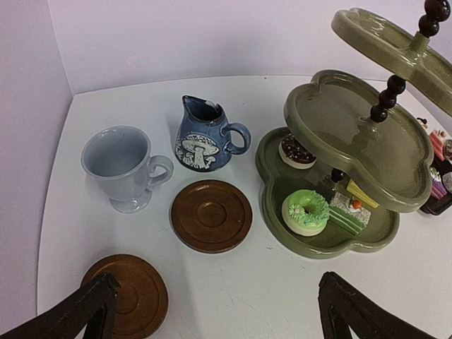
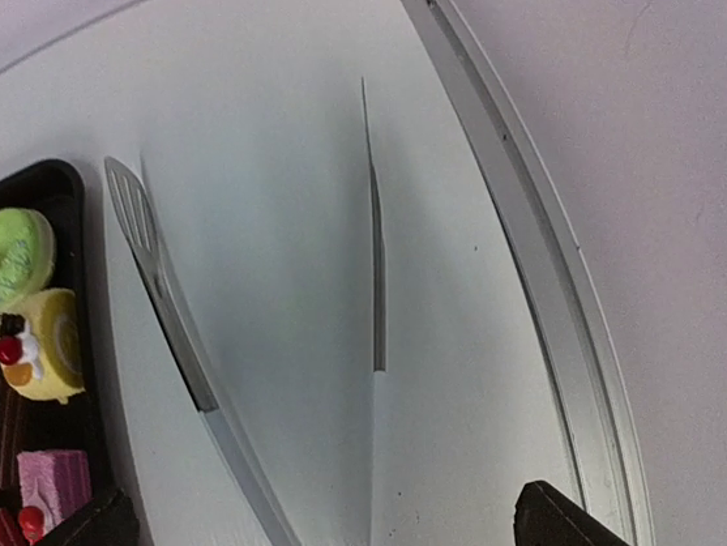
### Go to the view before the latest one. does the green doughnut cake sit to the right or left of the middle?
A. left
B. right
B

